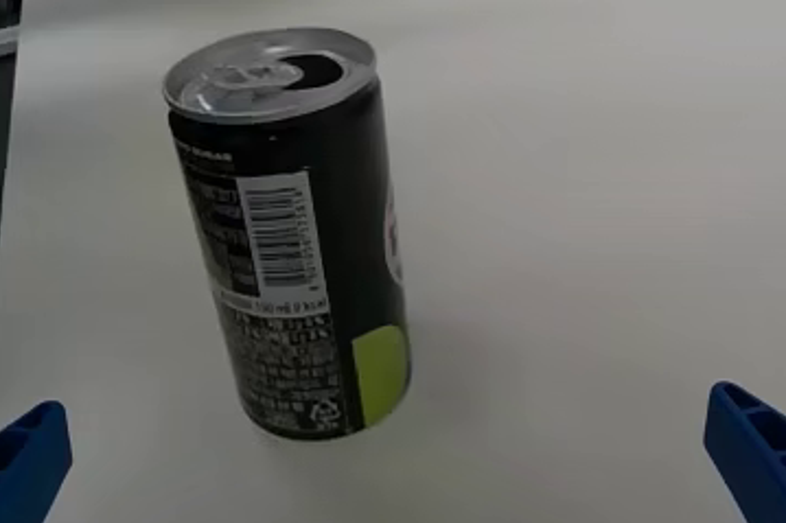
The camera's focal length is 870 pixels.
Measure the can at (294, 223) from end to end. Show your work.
True span: about 11.1 cm
Opposite edges: (262, 31), (330, 435)
Span in pixels = sqrt((330 - 262)^2 + (435 - 31)^2) = 410 px
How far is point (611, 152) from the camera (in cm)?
36.2
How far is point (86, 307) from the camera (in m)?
0.305
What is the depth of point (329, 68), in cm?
21.0
